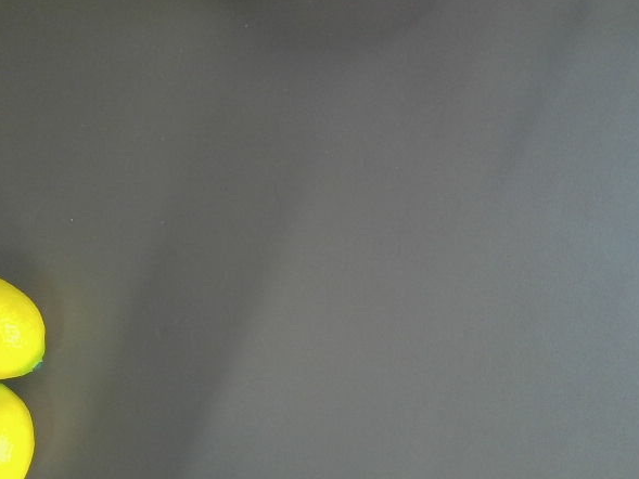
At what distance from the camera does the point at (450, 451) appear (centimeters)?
38.2
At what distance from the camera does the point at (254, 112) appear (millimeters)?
384
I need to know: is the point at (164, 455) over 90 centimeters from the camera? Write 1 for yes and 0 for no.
0
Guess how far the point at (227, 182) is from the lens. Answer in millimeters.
386
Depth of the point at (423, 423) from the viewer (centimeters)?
38.2
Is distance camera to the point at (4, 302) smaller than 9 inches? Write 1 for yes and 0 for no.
0
